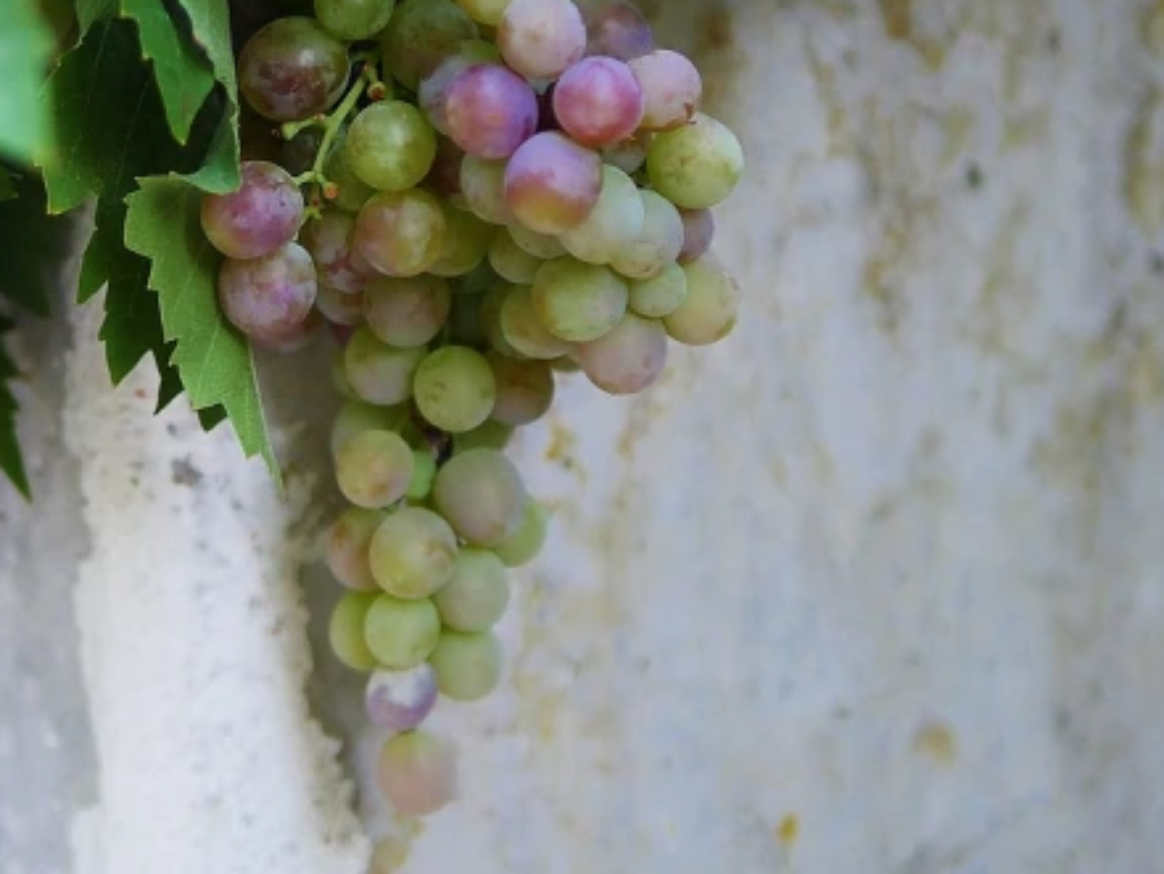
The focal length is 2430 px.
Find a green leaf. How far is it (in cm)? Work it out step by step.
Location: (196, 310)
Edge pixels: (146, 180), (267, 471)
Size in pixels = sqrt((267 - 146)^2 + (471 - 180)^2) = 315 px
Real size: about 5.1 cm
Distance = focal length * real size / size in pixels = 2430 * 5.1 / 315 = 39.3 cm
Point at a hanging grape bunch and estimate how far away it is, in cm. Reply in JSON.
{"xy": [465, 225], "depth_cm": 40.8}
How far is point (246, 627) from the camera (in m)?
0.470
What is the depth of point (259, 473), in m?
0.468
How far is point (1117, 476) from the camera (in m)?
0.588
